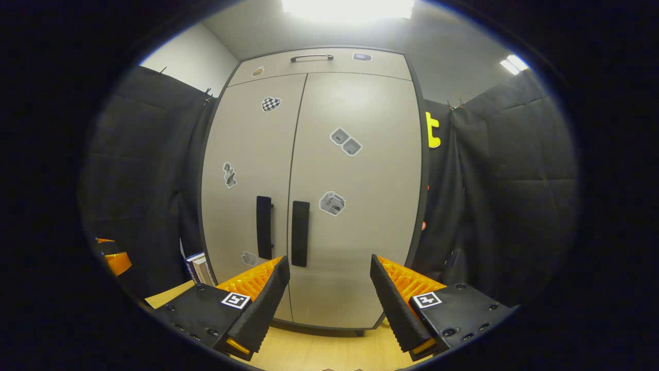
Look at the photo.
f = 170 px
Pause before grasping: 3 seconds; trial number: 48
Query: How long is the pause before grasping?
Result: 3 seconds
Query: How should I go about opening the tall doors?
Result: Grip one of the dark vertical handles and pull it gently toward you.
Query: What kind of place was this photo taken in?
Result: It is an indoor space with a bright ceiling light and a pale yellowish surface below.
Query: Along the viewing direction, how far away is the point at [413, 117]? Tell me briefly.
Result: The point at [413, 117] is at a depth of 28.5 centimeters.
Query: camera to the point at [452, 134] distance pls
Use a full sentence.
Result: Relative to the camera, the point at [452, 134] sits at a depth of 83.5 centimeters.
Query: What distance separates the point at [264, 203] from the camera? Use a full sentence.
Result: The z-distance from the camera to the point at [264, 203] is 28.7 centimeters.
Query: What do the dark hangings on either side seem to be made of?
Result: Black cloth
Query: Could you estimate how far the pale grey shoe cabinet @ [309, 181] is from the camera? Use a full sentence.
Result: The scene depth at the pale grey shoe cabinet @ [309, 181] is 31.1 centimeters.
